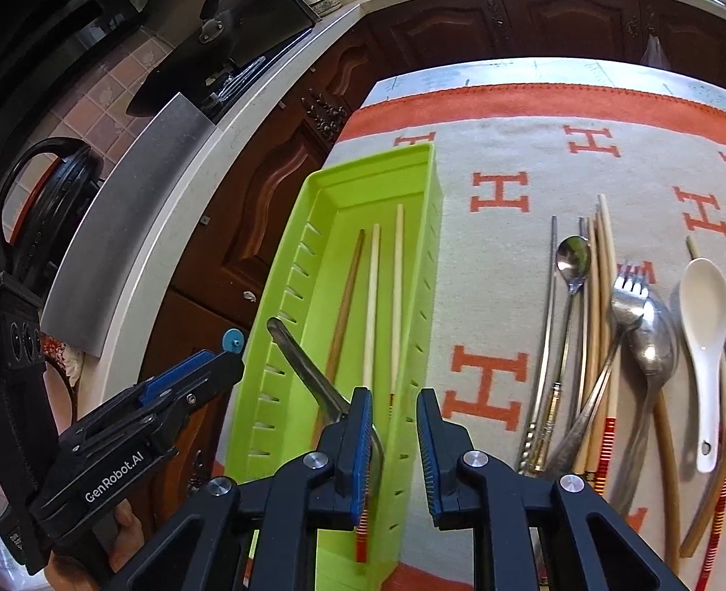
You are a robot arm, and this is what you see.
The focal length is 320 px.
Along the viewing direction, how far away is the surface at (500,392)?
About 16.0 cm
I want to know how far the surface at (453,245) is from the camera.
About 21.9 cm
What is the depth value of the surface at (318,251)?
About 27.2 cm
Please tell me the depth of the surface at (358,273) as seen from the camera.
About 24.8 cm
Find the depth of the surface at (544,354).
About 15.5 cm
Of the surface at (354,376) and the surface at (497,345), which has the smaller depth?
The surface at (497,345)
